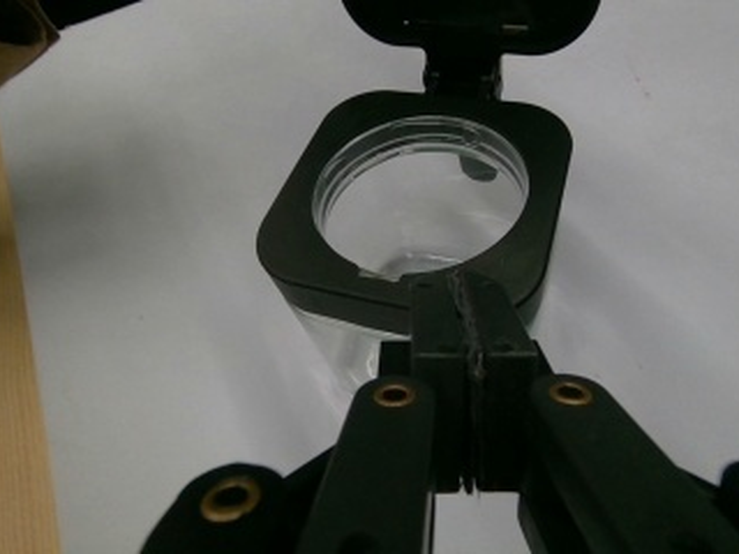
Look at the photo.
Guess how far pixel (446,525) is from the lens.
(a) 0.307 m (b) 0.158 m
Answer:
b
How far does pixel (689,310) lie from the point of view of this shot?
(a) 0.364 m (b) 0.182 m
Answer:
b
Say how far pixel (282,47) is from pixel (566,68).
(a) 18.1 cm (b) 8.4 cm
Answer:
a
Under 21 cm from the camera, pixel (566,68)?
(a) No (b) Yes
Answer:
a
